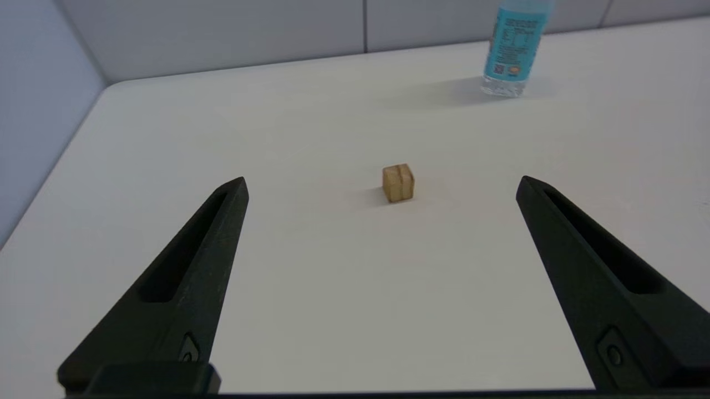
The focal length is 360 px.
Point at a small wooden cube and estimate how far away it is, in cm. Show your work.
Pixel: (397, 183)
Edge pixels: (394, 165), (402, 201)
Apparent size = √((402 - 394)² + (201 - 165)²) = 37 px
Actual size ≈ 3.6 cm
Distance from the camera = focal length × actual size / apparent size = 360 × 3.6 / 37 = 35.0 cm
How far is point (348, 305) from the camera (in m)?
0.284
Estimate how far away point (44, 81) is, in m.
0.417
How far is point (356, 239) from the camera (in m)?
0.327
